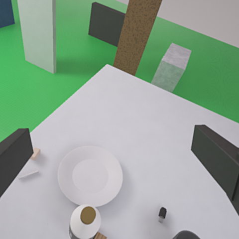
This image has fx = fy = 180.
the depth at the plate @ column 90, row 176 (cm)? 54.0 cm.
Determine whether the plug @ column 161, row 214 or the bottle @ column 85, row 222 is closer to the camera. The bottle.
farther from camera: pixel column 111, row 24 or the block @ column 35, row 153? Pixel column 111, row 24.
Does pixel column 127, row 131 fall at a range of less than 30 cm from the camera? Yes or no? No.
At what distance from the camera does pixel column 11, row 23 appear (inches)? 89.8 in.
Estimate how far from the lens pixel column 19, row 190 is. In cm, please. 46.6 cm.
